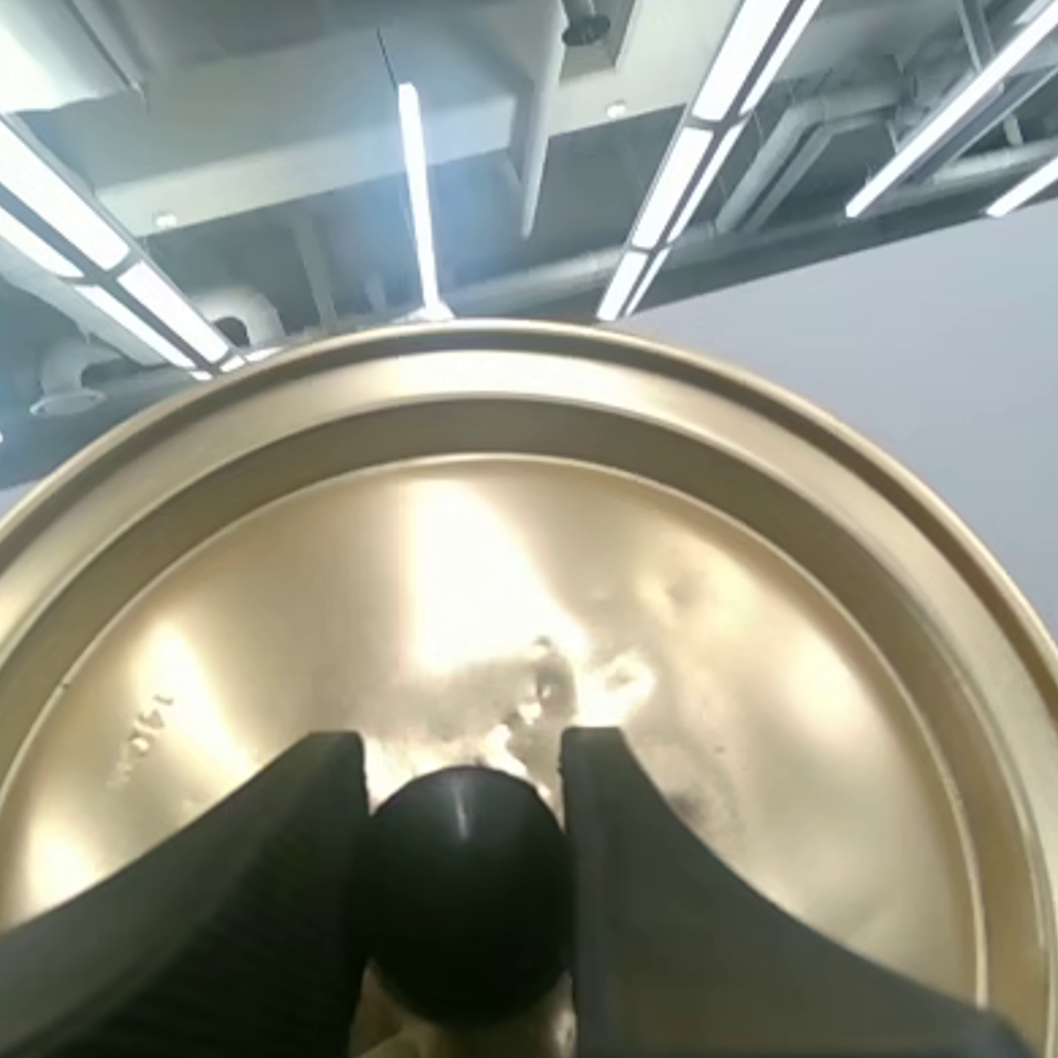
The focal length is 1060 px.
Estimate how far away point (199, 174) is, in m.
3.321
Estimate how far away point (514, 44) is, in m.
3.137
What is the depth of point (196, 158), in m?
3.221
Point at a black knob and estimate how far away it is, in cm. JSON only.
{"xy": [459, 864], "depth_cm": 11.3}
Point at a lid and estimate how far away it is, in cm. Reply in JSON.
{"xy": [454, 541], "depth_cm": 15.9}
